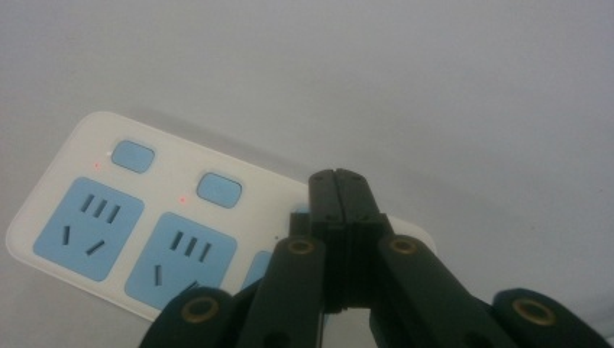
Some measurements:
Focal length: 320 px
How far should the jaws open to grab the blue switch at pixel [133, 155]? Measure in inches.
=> 0.4 inches wide.
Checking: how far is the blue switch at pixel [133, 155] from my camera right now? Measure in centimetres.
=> It's 13.6 centimetres away.
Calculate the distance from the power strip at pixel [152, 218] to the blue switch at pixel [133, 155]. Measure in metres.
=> ~0.030 metres
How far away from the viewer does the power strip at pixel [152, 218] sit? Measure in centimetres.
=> The camera is 12.7 centimetres from the power strip at pixel [152, 218].
